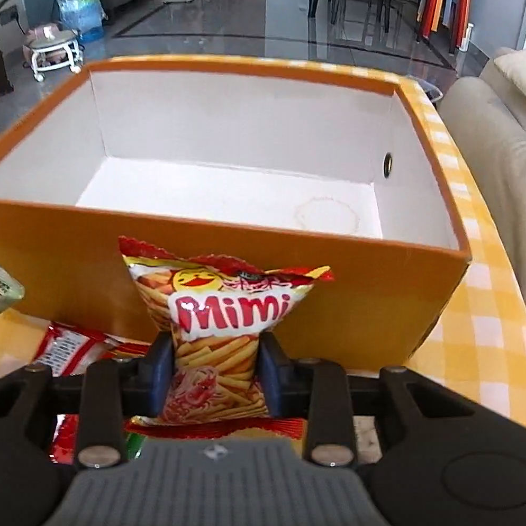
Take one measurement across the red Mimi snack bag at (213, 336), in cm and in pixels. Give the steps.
Real size ≈ 6.1 cm
Opposite edges: (201, 422), (225, 256)
Size in the image = √((225 - 201)² + (422 - 256)²) = 168 px
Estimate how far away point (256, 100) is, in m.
0.343
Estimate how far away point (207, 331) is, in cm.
12.4
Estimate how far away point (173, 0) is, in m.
2.961
